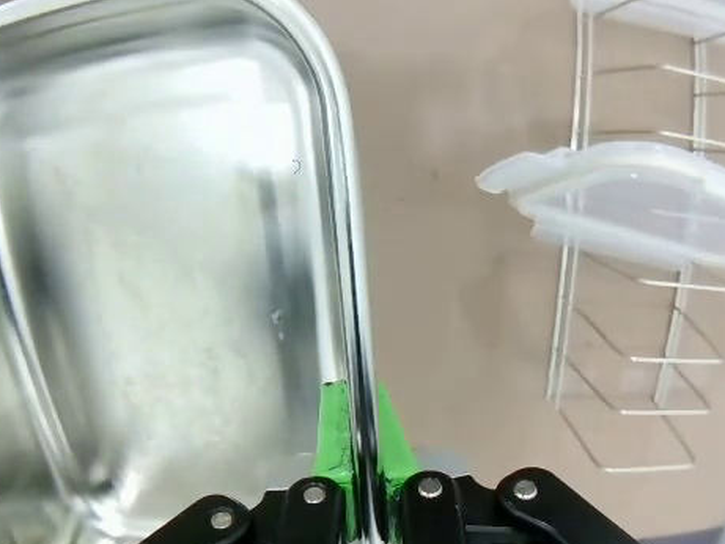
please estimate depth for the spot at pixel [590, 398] I'd say 39.3 cm.
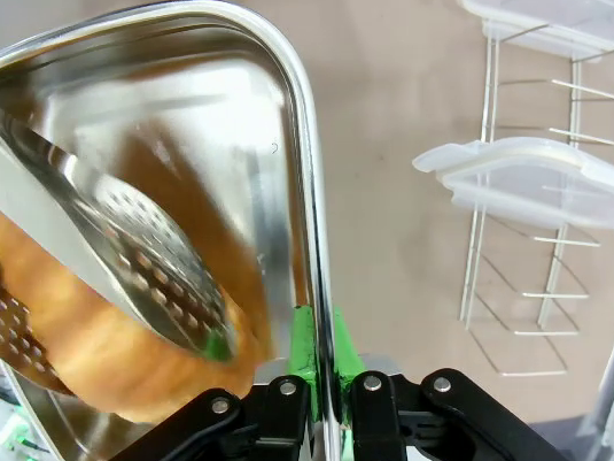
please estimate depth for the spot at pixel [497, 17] I'd say 29.1 cm.
